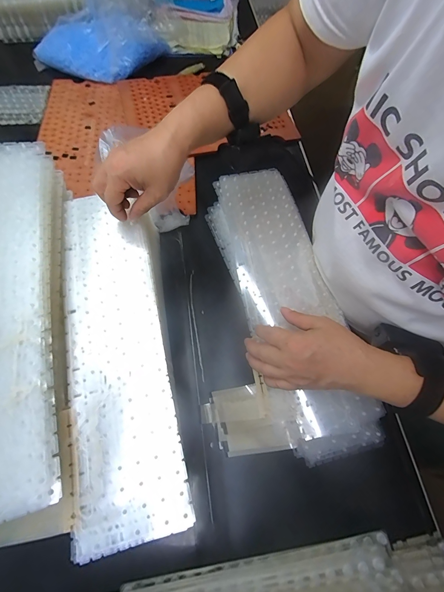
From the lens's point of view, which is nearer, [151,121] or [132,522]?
[132,522]

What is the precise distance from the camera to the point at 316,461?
36.7cm

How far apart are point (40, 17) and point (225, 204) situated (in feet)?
2.63

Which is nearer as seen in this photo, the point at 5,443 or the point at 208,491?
the point at 5,443

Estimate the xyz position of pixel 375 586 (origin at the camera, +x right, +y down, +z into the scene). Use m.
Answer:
(0.175, 0.330, 0.317)

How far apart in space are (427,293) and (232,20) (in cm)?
95.8

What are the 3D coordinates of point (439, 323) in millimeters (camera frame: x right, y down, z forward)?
(233, 29, 299)

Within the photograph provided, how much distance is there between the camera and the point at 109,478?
0.28m

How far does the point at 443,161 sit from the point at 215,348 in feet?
1.21

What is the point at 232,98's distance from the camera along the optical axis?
13.19 inches

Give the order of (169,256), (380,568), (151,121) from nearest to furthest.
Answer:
1. (380,568)
2. (169,256)
3. (151,121)

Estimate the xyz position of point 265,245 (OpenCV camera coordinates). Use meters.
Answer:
(0.069, -0.079, 0.434)

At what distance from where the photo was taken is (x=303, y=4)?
0.27 meters

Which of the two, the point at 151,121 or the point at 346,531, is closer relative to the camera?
the point at 346,531

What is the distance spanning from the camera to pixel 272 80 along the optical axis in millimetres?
335

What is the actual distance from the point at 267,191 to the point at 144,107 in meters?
0.42

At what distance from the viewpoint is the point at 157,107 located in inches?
26.31

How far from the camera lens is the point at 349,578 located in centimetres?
32.6

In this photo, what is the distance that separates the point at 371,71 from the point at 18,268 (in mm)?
401

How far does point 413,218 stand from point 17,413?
0.40 meters

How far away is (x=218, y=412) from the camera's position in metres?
0.41

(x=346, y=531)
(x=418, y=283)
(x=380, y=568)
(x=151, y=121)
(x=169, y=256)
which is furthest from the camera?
(x=151, y=121)

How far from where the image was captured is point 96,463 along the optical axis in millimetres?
282
